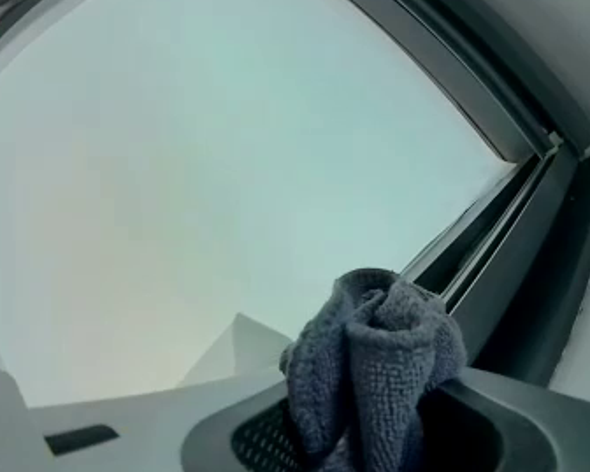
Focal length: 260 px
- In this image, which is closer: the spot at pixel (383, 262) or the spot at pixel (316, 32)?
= spot at pixel (383, 262)
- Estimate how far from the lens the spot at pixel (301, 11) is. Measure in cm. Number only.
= 33.6
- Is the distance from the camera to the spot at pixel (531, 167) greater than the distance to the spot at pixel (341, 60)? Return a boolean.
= false
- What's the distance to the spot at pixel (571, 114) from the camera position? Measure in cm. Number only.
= 16.9
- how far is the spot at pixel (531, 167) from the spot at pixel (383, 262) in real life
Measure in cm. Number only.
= 21.5
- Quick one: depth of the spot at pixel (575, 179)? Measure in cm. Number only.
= 16.4
